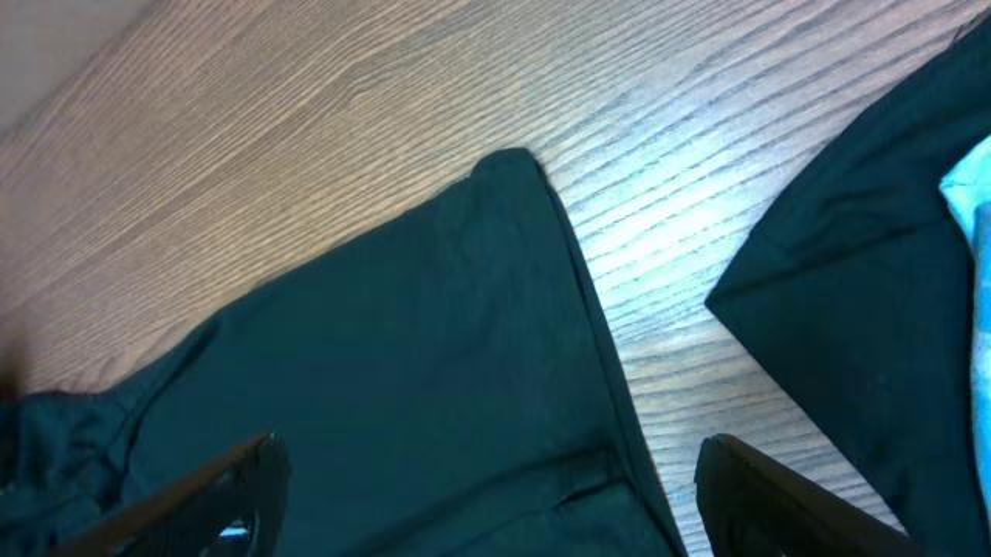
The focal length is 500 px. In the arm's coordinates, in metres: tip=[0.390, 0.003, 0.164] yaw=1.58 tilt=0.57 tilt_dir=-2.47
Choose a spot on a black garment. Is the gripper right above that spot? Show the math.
Black garment: at (841, 294)
Spot straight below the gripper: (618, 350)
Offset right in the picture: about 0.095 m
Offset up in the picture: about 0.030 m
Picture right, in the arm's axes = (cos(yaw), sin(yaw)) = (cos(1.58), sin(1.58)) = (-0.009, 1.000)
Picture up, in the arm's axes = (-sin(yaw), cos(yaw)) = (-1.000, -0.009)
Move = offset right * picture right + offset up * picture up = 0.095 * (-0.009, 1.000) + 0.030 * (-1.000, -0.009) = (-0.031, 0.095) m
New position = tip + move = (0.390, 0.003) + (-0.031, 0.095) = (0.359, 0.098) m
Distance to move = sqrt((-0.031)^2 + 0.095^2) = 0.100 m
Lined up (within 0.02 m)? 0.100 >= 0.02, so no
